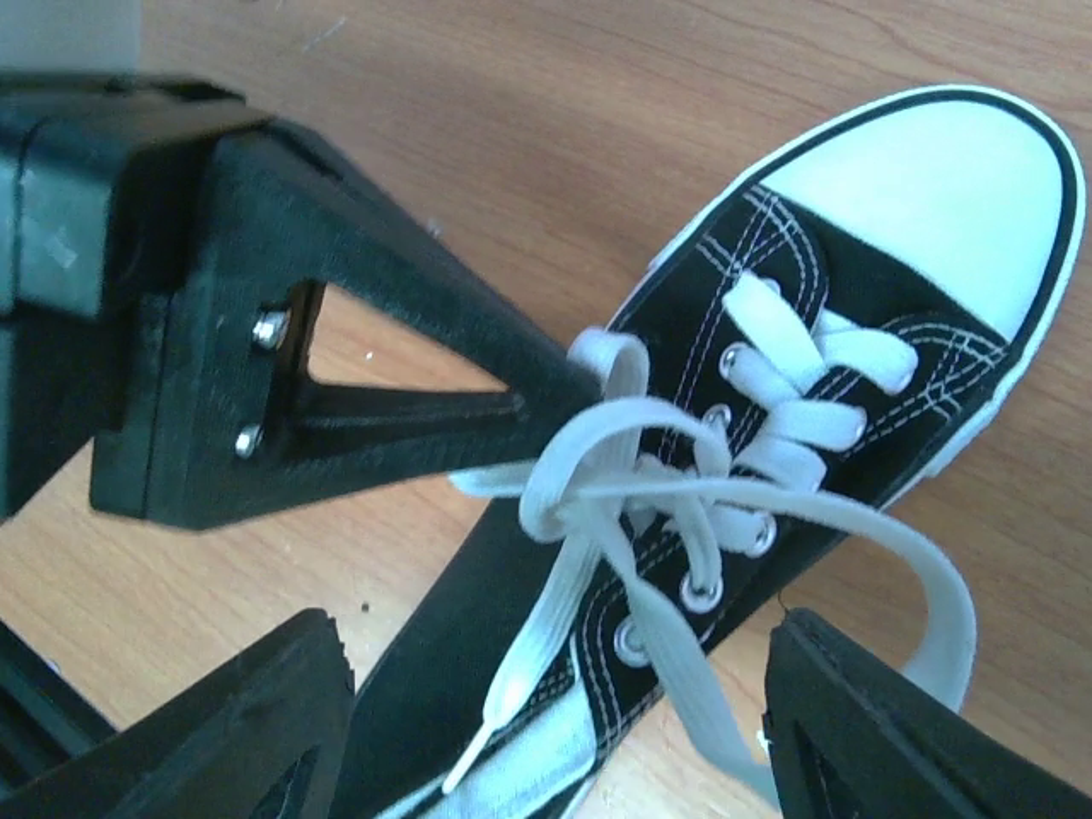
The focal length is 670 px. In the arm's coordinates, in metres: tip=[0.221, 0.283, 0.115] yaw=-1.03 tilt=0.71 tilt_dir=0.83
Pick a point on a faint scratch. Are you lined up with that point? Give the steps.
Faint scratch: at (328, 29)
Spot straight below the gripper: (606, 620)
Gap right in the picture ~ -0.119 m
Gap up in the picture ~ 0.216 m
Picture right, in the arm's axes = (cos(yaw), sin(yaw)) = (cos(-1.03), sin(-1.03)) = (0.515, -0.857)
Picture up, in the arm's axes = (-sin(yaw), cos(yaw)) = (0.857, 0.515)
Move = gap right * picture right + gap up * picture up = -0.119 * (0.515, -0.857) + 0.216 * (0.857, 0.515) = (0.124, 0.213) m
New position = tip + move = (0.221, 0.283) + (0.124, 0.213) = (0.345, 0.496) m
Length of the move = sqrt(0.124**2 + 0.213**2) = 0.246 m
Lined up (within 0.02 m)? 0.246 >= 0.02, so no
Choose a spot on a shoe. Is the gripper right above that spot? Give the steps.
Shoe: at (847, 314)
Spot straight below the gripper: (606, 620)
Gap right in the picture ~ 0.055 m
Gap up in the picture ~ 0.068 m
Picture right, in the arm's axes = (cos(yaw), sin(yaw)) = (cos(-1.03), sin(-1.03)) = (0.515, -0.857)
Picture up, in the arm's axes = (-sin(yaw), cos(yaw)) = (0.857, 0.515)
Move = gap right * picture right + gap up * picture up = 0.055 * (0.515, -0.857) + 0.068 * (0.857, 0.515) = (0.087, -0.012) m
New position = tip + move = (0.221, 0.283) + (0.087, -0.012) = (0.308, 0.271) m
Length of the move = sqrt(0.087**2 + (-0.012)**2) = 0.088 m
Lined up (within 0.02 m)? 0.088 >= 0.02, so no
